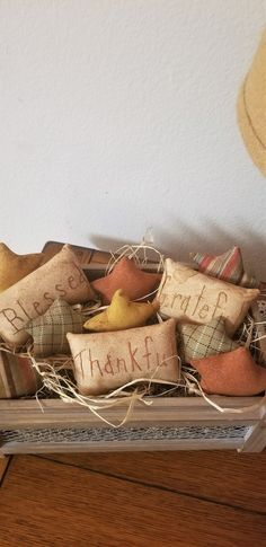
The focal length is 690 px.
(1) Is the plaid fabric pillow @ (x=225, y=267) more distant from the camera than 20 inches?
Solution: Yes
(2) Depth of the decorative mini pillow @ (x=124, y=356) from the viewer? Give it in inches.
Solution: 30.6 inches
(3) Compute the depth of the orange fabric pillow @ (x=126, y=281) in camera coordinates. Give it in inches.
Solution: 34.0 inches
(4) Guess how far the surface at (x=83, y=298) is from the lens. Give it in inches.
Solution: 34.2 inches
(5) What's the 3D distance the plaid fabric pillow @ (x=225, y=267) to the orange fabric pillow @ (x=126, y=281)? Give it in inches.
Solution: 4.9 inches
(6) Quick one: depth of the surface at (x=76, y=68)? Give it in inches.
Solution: 33.0 inches
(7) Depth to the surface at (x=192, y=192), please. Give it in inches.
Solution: 37.1 inches
